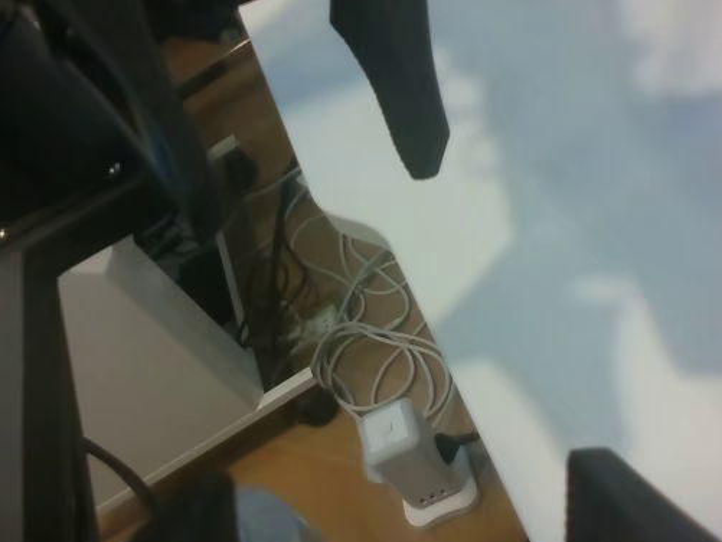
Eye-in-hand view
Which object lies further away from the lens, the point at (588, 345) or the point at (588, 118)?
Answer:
The point at (588, 118)
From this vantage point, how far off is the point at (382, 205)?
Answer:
16.6 in
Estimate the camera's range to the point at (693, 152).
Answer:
13.4 in
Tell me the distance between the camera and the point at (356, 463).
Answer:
58.9 in
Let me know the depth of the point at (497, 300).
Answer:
13.6 in
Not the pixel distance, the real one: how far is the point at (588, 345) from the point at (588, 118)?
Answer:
4.5 in
